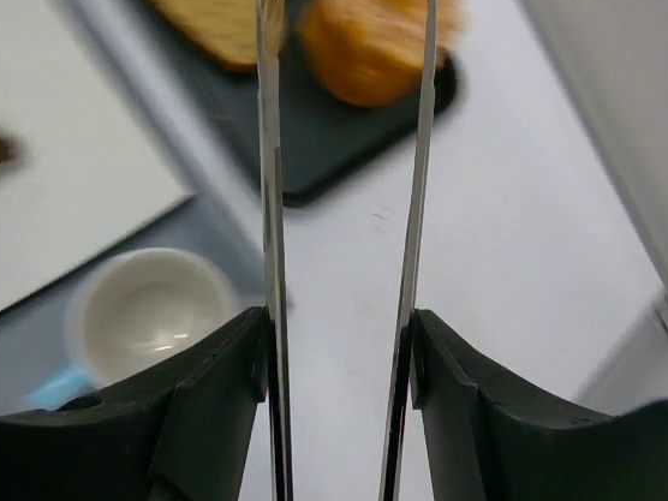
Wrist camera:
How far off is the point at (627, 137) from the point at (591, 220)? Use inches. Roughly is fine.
4 inches
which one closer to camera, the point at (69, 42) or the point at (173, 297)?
the point at (173, 297)
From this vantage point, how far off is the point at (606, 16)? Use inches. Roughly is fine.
19 inches
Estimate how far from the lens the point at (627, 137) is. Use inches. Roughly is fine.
21 inches
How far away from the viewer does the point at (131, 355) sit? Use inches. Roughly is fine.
11 inches
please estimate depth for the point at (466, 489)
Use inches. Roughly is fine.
3 inches
